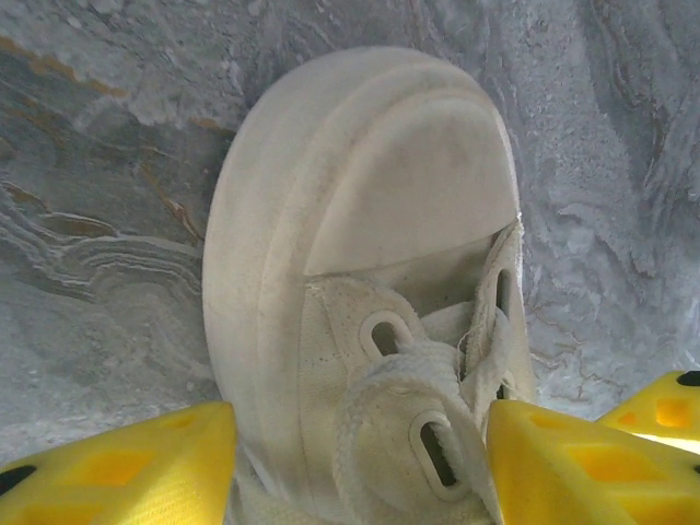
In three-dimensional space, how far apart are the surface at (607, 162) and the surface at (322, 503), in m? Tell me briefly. About 0.219m.
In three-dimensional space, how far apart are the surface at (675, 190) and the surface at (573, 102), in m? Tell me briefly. About 0.126m.
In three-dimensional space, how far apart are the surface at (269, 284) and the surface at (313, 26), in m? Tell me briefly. About 0.085m.
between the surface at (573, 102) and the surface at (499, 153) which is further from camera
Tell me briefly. The surface at (573, 102) is deeper.
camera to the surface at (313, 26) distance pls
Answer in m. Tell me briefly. About 0.133m.
